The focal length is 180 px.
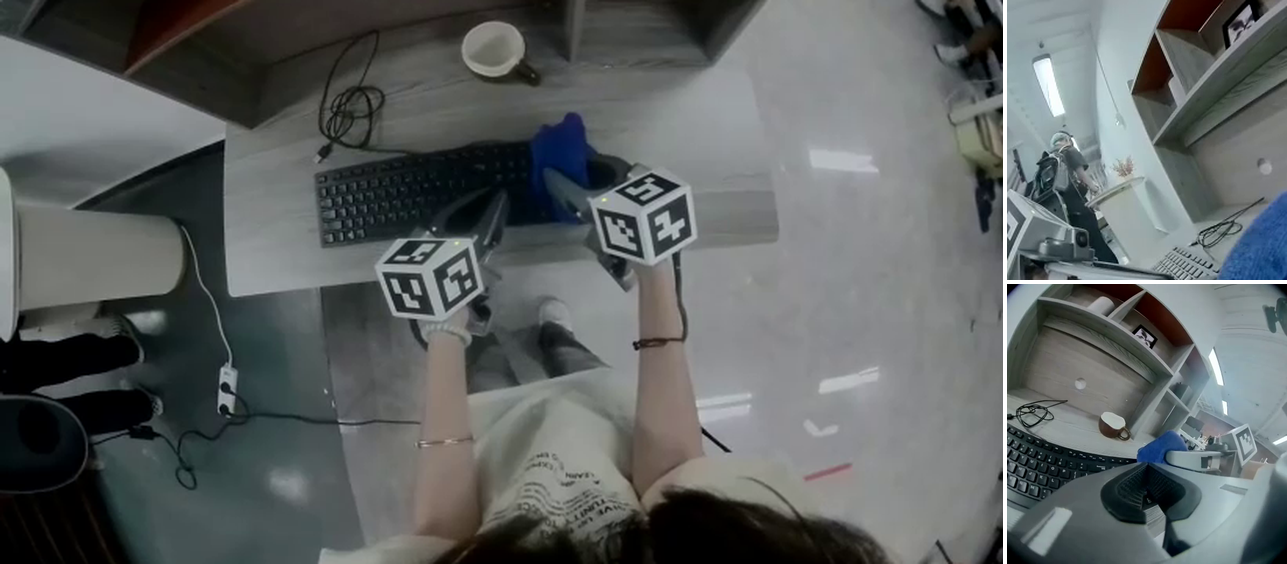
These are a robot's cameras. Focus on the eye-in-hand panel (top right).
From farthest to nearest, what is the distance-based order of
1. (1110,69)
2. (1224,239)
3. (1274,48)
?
(1110,69) → (1224,239) → (1274,48)

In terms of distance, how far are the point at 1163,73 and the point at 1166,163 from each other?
33.0 cm

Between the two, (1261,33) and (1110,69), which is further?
(1110,69)

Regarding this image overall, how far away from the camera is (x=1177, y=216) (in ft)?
4.487

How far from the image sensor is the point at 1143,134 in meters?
1.390

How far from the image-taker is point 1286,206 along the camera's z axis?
68mm

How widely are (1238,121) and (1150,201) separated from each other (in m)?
1.690

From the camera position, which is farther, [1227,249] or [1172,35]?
[1172,35]

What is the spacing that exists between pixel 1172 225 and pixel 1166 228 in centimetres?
26.8

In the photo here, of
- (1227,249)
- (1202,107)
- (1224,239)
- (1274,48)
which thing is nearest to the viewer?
(1274,48)

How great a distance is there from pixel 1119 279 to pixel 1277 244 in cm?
12.4

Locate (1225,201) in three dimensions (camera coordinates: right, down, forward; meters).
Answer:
(0.283, 0.228, 0.598)

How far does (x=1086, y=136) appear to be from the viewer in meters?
4.368

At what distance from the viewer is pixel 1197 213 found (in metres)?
0.626

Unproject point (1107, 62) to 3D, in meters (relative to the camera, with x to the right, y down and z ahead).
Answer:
(-0.383, -0.691, 1.754)

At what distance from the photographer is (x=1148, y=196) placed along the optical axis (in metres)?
1.971

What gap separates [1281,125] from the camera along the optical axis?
1.063 ft

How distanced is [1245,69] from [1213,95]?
0.109m

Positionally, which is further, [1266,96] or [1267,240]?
[1266,96]

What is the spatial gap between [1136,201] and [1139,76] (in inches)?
38.46

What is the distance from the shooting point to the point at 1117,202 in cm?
132.3

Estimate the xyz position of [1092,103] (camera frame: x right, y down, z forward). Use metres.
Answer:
(-0.931, -0.624, 3.365)

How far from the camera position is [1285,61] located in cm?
27.1
